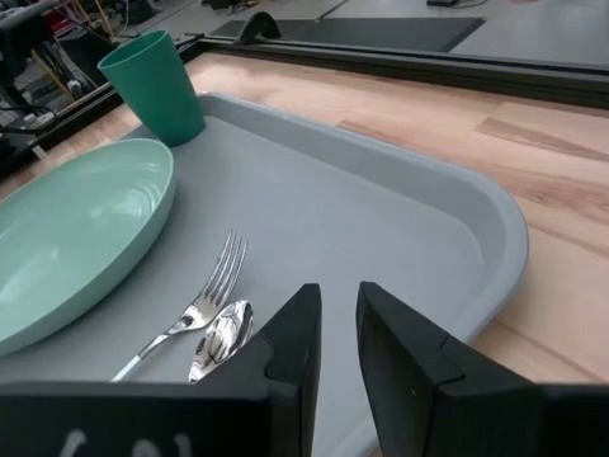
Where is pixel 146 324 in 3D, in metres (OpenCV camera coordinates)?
(-0.105, 0.064, 0.272)

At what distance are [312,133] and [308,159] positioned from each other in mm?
21

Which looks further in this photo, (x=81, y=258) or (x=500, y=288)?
(x=81, y=258)

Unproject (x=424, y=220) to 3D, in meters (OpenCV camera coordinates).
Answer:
(0.074, -0.005, 0.257)

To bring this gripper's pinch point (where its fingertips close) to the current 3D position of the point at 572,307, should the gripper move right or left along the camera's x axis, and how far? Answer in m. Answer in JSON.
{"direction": "right", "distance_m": 0.115}

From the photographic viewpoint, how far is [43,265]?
1.198 ft

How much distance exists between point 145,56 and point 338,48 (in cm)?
21.4

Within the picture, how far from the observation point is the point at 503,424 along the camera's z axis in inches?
1.64

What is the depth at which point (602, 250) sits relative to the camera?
20.6 centimetres

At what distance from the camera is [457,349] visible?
0.07 m

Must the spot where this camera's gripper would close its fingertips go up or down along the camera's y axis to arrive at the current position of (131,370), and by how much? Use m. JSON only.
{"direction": "down", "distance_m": 0.064}

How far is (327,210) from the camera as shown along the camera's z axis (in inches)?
11.60

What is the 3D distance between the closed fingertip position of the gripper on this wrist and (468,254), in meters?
0.14

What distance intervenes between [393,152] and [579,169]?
11.1 cm

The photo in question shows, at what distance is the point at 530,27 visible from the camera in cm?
238.2

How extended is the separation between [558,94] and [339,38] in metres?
3.29

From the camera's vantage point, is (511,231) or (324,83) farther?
(324,83)

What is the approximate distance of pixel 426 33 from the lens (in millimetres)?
2810

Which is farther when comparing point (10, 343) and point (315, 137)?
point (315, 137)

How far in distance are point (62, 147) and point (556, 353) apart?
664 millimetres

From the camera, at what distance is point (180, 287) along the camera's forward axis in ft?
0.94

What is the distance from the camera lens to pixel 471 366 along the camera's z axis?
0.06 meters

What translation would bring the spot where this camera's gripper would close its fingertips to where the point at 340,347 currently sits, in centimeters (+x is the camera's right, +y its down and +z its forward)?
(0.9, 4.1, 10.4)

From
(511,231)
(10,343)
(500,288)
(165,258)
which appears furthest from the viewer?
(165,258)

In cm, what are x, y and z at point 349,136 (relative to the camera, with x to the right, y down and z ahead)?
(3.5, -7.1, 31.9)

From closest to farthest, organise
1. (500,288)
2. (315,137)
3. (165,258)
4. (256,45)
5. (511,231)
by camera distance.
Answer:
(500,288) < (511,231) < (165,258) < (315,137) < (256,45)

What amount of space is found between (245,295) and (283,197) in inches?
3.67
